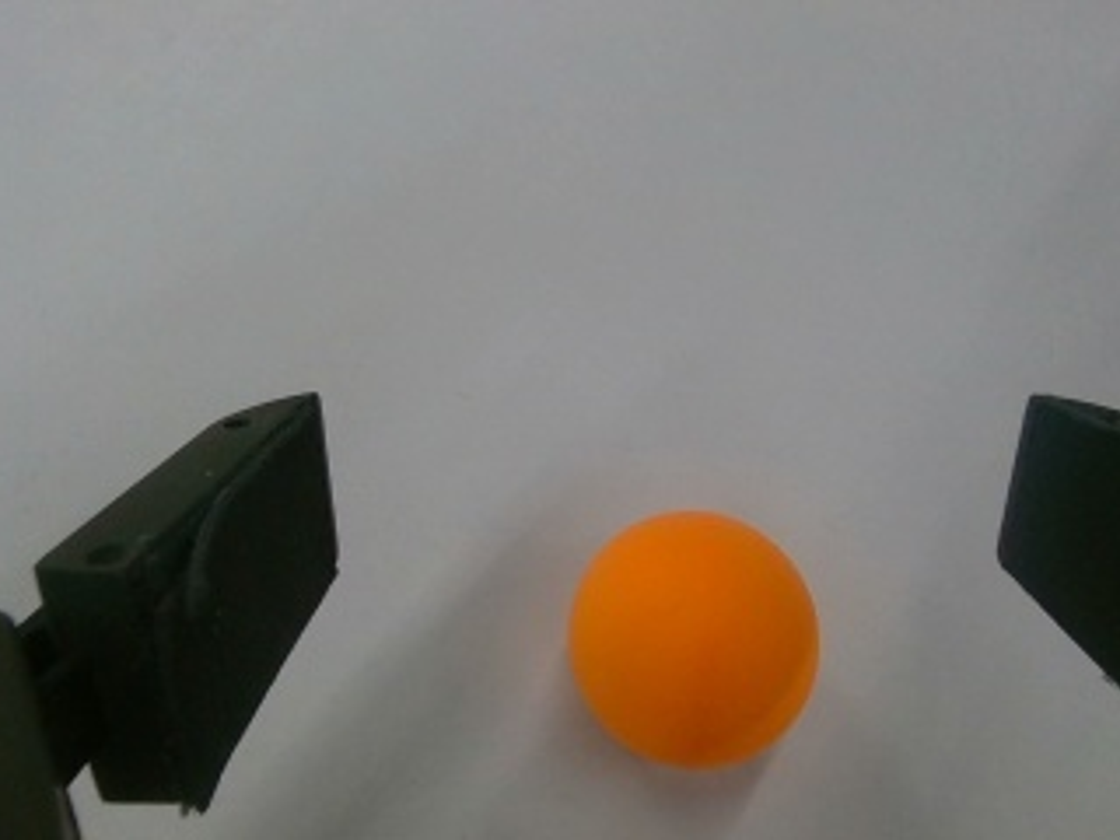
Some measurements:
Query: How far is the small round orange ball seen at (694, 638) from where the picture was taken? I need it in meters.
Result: 0.109 m.
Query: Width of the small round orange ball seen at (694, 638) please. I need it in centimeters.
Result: 3.8 cm.
